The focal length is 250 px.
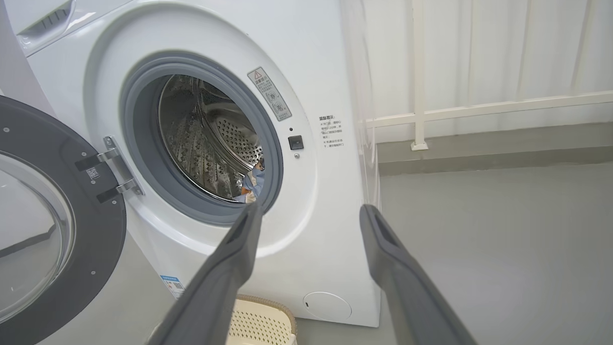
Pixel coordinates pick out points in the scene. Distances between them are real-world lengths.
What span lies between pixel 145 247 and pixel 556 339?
918 millimetres

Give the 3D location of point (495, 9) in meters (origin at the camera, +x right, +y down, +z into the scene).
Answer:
(0.662, -0.573, 0.825)

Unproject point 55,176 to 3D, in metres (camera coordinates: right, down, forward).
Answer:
(-0.446, 0.007, 0.407)

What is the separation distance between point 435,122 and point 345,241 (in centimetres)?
93.4

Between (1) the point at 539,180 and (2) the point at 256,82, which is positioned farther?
(1) the point at 539,180

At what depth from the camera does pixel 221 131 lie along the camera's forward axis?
2.513 ft

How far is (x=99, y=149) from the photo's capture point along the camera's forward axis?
1.582 ft

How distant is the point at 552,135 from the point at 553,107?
129 mm

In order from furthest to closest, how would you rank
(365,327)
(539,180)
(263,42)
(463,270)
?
1. (539,180)
2. (463,270)
3. (365,327)
4. (263,42)

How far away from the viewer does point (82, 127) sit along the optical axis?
0.46m

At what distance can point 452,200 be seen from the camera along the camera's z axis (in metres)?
0.90

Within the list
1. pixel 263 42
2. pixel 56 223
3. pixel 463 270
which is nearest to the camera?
pixel 263 42

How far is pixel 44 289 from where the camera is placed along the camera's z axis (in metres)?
0.41

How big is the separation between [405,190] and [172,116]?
34.67 inches

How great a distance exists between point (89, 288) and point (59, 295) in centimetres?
4.8

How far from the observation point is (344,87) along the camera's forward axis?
0.31 m

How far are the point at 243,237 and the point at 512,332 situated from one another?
658 mm

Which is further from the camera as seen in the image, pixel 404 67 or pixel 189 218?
pixel 404 67

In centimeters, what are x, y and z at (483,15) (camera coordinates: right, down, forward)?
(62.9, -55.9, 84.5)

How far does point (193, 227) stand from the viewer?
0.55 m

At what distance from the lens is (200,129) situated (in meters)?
0.74

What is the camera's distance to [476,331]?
49.5 cm

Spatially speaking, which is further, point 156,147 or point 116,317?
point 116,317
